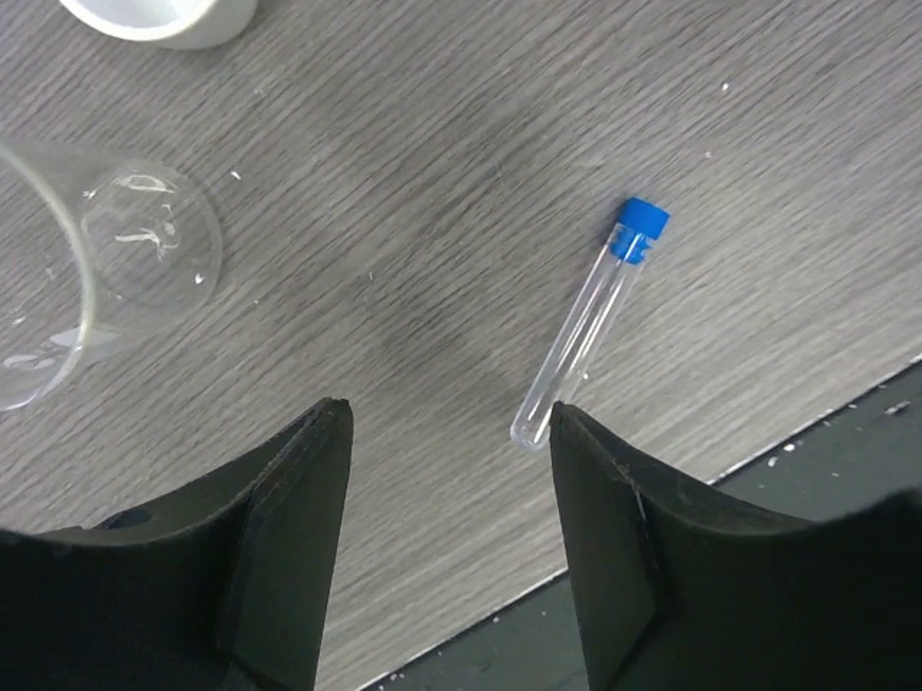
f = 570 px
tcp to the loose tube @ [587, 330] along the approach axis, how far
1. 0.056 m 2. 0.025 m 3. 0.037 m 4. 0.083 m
3. 0.037 m
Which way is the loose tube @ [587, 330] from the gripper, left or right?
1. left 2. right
2. right
